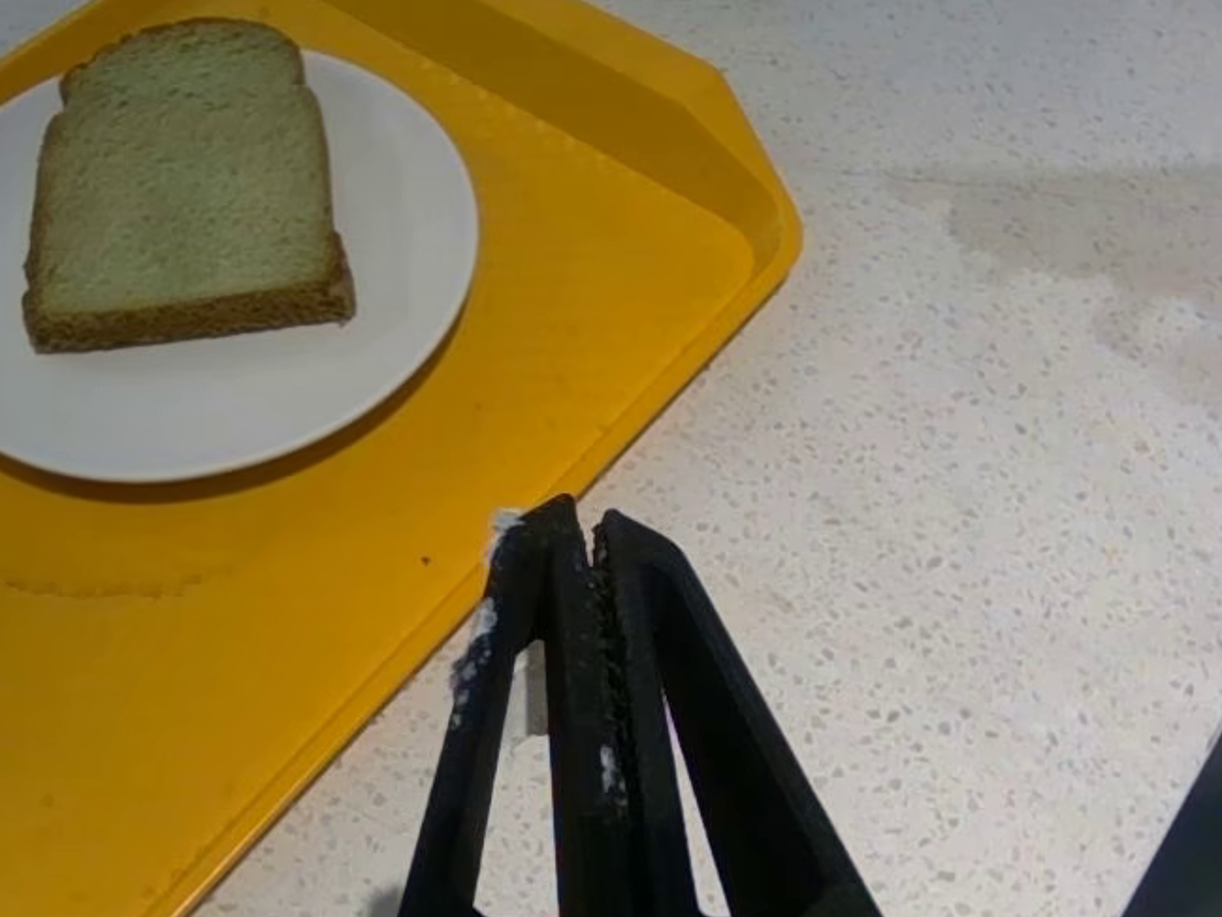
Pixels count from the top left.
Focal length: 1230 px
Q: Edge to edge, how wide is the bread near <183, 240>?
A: I'd estimate 10.0 cm.
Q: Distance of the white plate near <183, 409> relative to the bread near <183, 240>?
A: That's roughly 6.0 cm.
